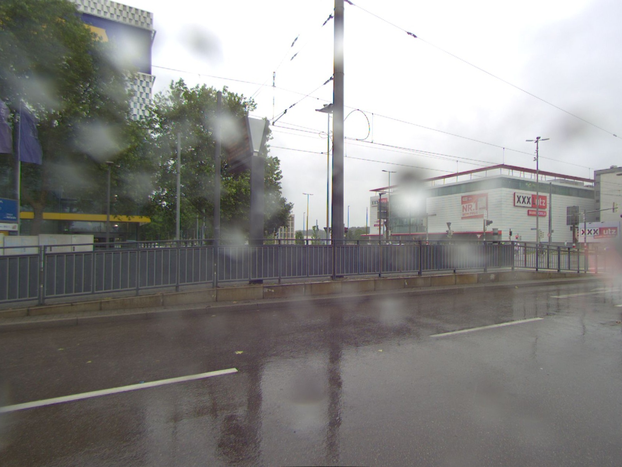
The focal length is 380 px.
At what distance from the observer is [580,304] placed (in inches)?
593

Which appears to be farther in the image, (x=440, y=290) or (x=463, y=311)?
(x=463, y=311)

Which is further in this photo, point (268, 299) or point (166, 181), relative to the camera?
point (166, 181)

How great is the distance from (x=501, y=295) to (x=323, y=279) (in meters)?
6.83

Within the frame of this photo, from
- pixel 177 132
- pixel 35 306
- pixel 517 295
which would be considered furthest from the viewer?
pixel 517 295

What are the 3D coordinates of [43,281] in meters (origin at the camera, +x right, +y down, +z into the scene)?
(-4.40, 0.76, 6.52)

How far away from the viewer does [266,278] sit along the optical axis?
879 cm

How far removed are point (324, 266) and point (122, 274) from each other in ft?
14.0

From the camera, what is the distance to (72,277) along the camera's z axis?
6705mm

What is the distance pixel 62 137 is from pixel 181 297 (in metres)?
30.7

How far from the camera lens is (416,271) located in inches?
414

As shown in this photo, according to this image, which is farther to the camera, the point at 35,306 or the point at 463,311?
the point at 463,311

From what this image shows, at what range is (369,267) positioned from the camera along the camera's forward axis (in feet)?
32.1

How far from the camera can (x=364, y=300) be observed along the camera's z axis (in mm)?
9071

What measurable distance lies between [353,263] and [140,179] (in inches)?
1099

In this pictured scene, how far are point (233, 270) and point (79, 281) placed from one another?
2.70m

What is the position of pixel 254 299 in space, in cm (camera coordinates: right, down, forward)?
(-115, 128, 783)

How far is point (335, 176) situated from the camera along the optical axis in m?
9.72

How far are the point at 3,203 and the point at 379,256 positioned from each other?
28534 mm

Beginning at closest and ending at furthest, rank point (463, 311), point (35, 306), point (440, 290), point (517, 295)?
point (35, 306) → point (440, 290) → point (463, 311) → point (517, 295)

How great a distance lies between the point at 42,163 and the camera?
1281 inches

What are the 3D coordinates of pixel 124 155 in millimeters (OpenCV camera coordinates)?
(-13957, -5640, 29379)

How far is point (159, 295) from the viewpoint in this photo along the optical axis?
23.9 ft
